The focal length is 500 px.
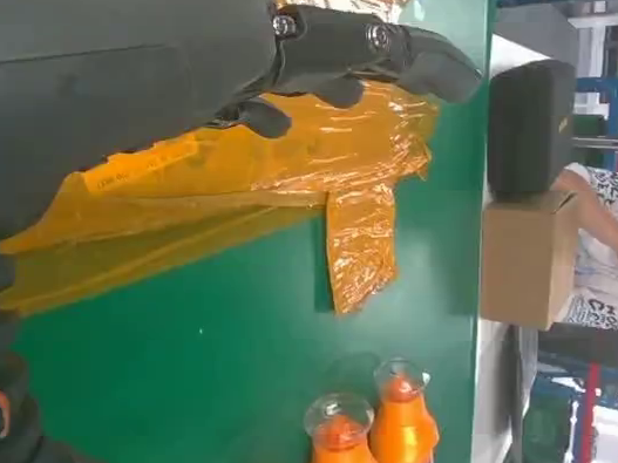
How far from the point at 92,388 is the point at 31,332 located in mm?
53

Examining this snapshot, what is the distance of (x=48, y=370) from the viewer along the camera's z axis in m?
0.285

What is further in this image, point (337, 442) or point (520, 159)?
point (520, 159)

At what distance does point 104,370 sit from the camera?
31.1 centimetres

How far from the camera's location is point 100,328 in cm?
30.6

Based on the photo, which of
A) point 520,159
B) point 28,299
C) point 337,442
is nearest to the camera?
point 28,299

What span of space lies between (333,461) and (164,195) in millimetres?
282

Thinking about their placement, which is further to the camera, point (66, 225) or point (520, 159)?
point (520, 159)

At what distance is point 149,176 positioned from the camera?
0.306 m

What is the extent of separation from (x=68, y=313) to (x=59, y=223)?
0.053 m

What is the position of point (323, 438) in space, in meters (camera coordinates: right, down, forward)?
(0.014, 0.187, 0.451)

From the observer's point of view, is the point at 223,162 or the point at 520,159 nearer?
the point at 223,162

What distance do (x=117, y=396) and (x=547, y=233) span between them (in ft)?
2.375

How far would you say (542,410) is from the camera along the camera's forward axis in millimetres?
2563

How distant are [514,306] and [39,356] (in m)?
0.786

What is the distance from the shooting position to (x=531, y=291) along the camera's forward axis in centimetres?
84.5

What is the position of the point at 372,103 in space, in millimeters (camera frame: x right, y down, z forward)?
(66, -130, 506)

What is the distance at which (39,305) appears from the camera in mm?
276

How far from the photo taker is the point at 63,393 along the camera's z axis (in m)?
0.293

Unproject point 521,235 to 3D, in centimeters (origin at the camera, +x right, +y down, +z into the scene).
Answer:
(37.1, 0.6, 83.7)

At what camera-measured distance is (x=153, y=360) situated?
337mm

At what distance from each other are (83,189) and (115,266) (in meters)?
0.053

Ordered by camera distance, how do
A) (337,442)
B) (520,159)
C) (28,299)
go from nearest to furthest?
(28,299) → (337,442) → (520,159)
